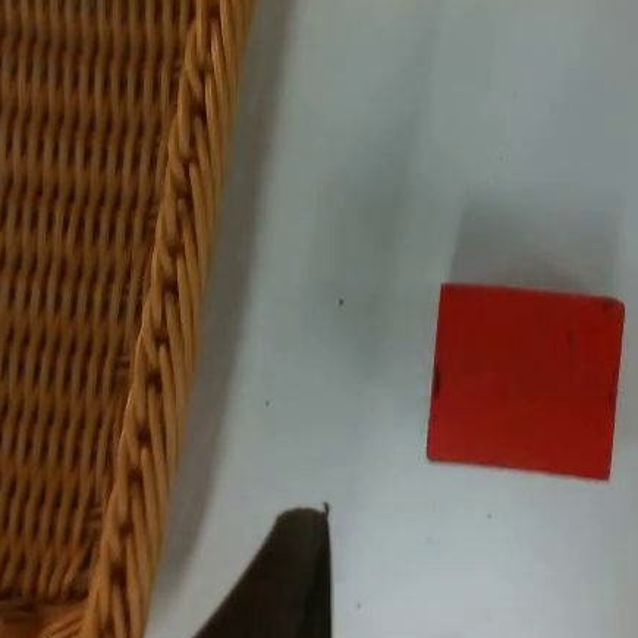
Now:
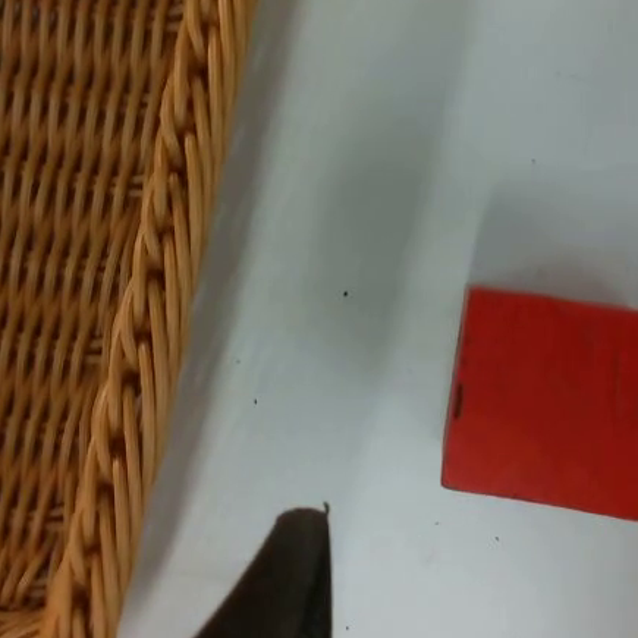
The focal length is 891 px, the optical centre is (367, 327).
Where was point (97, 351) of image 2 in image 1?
[125, 364]
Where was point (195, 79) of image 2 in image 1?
[196, 118]
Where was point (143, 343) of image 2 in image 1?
[162, 346]
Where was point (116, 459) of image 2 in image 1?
[144, 450]
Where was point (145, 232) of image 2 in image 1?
[160, 250]
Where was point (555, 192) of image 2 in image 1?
[520, 200]
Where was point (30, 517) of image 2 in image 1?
[72, 517]
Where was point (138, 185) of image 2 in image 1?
[153, 217]
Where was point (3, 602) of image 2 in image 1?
[51, 596]
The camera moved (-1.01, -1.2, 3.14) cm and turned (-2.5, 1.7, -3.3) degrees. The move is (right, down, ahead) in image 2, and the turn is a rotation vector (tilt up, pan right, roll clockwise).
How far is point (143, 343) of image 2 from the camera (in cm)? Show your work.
In image 1: (162, 346)
Lens distortion: small
With the camera's turn undone = (162, 346) rotated by (2.5, -1.7, 3.3) degrees = (134, 294)
Disparity in y = 294 - 343 = -49 px
Pixels from centre = 294 - 327 = -33 px
Depth = (focal length * move down - pixels from centre * move ahead) / disparity = (891 * (-1.2) - (-33) * 3.14) / (-49) = (-1069.2 - (-103.62)) / (-49) = -965.58 / (-49) = 19.7 cm
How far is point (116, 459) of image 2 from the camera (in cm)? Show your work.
In image 1: (144, 450)
Lens distortion: small
With the camera's turn undone = (144, 450) rotated by (2.5, -1.7, 3.3) degrees = (111, 398)
Disparity in y = 398 - 459 = -61 px
Pixels from centre = 398 - 327 = 71 px
Depth = (focal length * move down - pixels from centre * move ahead) / disparity = (891 * (-1.2) - 71 * 3.14) / (-61) = (-1069.2 - 222.94) / (-61) = -1292.14 / (-61) = 21.2 cm
